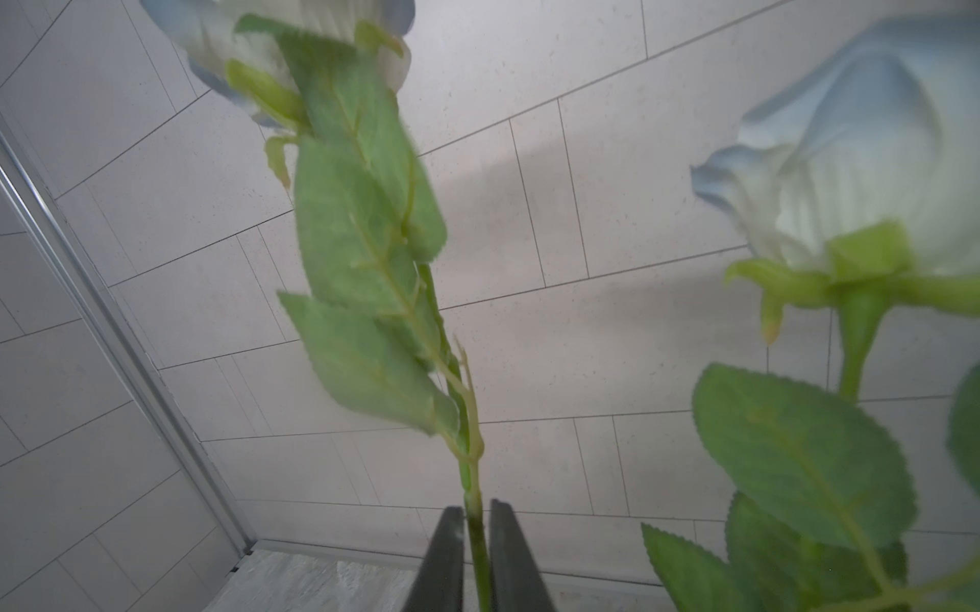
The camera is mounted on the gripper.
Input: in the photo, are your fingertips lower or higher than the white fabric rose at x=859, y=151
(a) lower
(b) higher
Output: (a) lower
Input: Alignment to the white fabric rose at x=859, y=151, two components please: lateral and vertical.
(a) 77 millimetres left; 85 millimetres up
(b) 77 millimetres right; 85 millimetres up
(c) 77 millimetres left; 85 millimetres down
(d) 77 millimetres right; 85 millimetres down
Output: (b) 77 millimetres right; 85 millimetres up
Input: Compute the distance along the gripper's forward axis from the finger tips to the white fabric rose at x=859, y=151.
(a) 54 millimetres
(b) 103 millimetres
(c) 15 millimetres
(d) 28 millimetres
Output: (c) 15 millimetres
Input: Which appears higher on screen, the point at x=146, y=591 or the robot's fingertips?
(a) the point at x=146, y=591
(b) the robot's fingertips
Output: (b) the robot's fingertips
